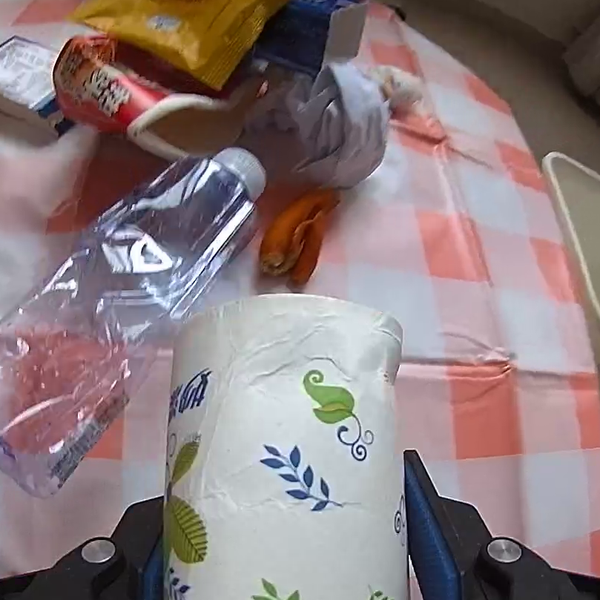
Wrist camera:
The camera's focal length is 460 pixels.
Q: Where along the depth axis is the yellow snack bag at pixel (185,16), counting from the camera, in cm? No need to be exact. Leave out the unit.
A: 21
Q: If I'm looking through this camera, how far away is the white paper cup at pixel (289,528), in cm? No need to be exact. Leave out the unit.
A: 8
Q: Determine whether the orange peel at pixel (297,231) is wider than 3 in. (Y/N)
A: N.
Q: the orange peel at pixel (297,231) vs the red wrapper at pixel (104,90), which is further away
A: orange peel
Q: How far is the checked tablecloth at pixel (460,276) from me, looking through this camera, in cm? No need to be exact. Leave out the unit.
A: 28
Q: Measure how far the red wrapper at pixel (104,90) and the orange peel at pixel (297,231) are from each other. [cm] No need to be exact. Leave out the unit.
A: 12
